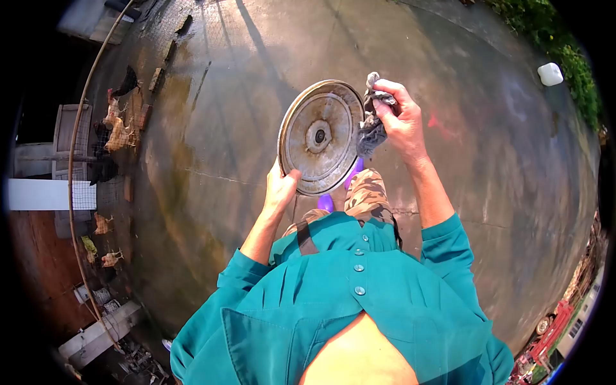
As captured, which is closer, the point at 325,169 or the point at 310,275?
the point at 310,275

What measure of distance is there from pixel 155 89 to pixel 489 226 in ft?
10.29

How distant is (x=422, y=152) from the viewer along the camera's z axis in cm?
25.2

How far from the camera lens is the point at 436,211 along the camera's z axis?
0.27 metres

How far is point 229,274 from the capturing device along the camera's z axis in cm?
32.8

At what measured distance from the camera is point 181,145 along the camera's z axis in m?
1.27

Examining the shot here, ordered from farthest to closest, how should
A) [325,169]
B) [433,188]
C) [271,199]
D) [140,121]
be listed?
[140,121] → [325,169] → [271,199] → [433,188]

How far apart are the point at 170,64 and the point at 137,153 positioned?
879 millimetres

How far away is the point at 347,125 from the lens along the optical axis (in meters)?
0.47

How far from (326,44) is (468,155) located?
1280 mm

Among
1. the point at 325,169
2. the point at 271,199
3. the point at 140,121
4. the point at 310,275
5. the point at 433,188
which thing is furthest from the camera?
the point at 140,121

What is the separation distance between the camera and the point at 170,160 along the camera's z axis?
1281 millimetres

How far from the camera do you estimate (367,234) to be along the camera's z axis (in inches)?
14.52

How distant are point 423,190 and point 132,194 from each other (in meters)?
2.14

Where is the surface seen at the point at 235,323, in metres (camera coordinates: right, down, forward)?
(-0.057, 0.097, 0.112)

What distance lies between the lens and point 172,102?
122.2cm

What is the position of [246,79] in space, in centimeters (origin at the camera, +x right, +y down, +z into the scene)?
(-46.5, -77.6, 116.9)

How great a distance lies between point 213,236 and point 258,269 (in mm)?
1170

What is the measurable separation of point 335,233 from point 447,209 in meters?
0.21

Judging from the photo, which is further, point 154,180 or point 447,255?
point 154,180

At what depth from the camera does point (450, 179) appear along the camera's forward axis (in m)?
1.17

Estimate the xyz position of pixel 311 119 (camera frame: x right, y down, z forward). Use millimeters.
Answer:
(-3, -148, 396)

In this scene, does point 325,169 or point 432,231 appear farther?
point 325,169
